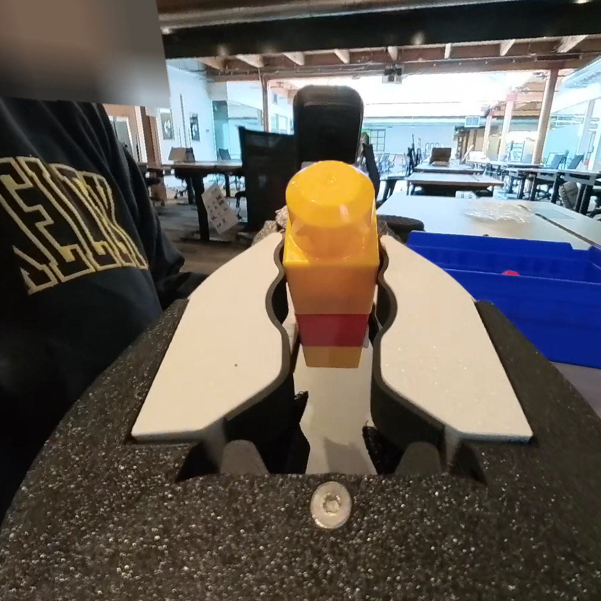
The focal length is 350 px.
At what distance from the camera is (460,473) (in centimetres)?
6.5

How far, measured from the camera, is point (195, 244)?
11.657 ft

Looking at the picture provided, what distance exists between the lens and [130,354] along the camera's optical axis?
82 millimetres

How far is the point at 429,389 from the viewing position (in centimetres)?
6.9

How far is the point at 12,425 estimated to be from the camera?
199 mm

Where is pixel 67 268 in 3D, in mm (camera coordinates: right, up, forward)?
(-147, 23, 235)

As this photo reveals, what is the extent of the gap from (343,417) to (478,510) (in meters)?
0.287

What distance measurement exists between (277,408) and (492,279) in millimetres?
370

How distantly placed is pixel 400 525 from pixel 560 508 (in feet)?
0.084

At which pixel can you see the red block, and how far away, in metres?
(332,330), 0.138 metres

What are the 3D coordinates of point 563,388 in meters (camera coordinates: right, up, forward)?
(0.053, -0.017, 0.067)

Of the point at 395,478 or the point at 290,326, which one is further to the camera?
the point at 290,326

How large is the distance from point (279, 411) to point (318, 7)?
535.4 centimetres

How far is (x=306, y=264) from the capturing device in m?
0.107

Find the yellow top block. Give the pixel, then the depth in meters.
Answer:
(330, 256), 0.105 meters

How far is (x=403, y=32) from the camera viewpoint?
4.242m

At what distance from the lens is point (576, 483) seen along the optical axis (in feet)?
0.176

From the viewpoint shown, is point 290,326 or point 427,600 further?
point 290,326
